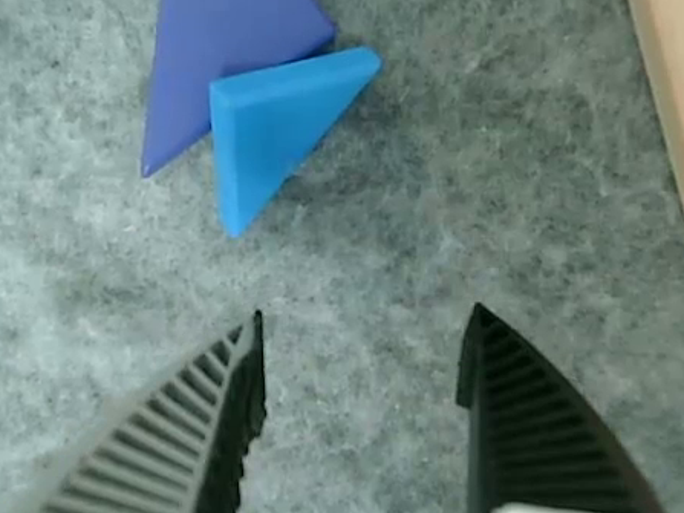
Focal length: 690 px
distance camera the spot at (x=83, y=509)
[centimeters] 8.2
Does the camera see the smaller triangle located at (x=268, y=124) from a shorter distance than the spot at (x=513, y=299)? Yes.
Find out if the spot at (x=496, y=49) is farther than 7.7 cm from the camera Yes.
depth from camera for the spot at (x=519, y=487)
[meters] 0.086
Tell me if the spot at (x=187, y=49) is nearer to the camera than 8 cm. No.
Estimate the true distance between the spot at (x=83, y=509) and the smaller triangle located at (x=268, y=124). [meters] 0.077
